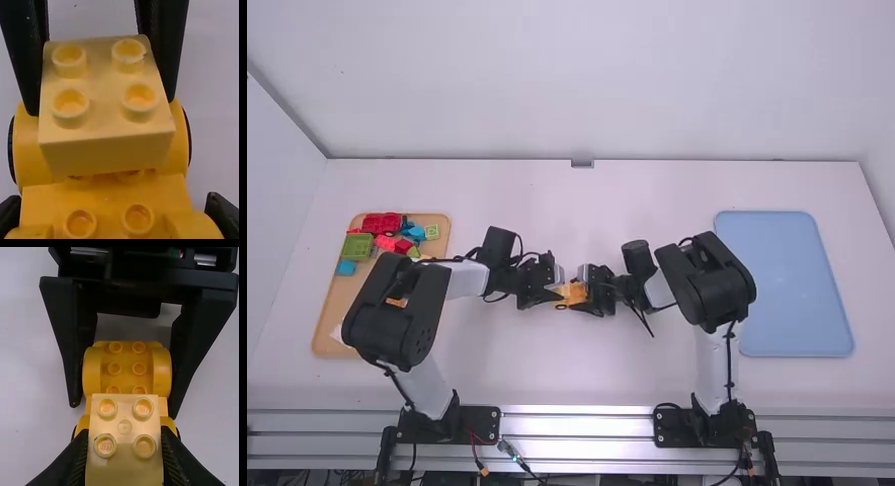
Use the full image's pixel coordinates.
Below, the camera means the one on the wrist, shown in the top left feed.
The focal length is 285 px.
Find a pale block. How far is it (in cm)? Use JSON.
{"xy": [104, 140], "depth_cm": 6.9}
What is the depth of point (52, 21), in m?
0.183
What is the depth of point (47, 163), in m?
0.074
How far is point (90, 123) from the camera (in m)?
0.071
